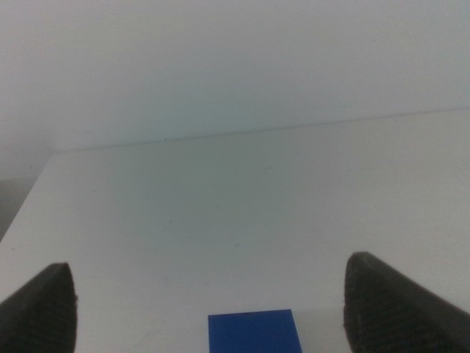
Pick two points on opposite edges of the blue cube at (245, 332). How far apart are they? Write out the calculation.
True size ≈ 5.0 cm
Edge pixels: (208, 334), (296, 330)
Size in pixels = sqrt((296 - 208)^2 + (334 - 330)^2) = 88 px
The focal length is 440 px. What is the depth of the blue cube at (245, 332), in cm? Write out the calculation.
Depth = focal length * true size / size in pixels = 440 * 5.0 / 88 = 25.0 cm
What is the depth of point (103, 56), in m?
0.570
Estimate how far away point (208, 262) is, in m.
0.395
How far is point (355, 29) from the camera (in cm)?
55.7
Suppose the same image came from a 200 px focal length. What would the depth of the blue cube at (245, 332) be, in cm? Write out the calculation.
Depth = focal length * true size / size in pixels = 200 * 5.0 / 88 = 11.4 cm
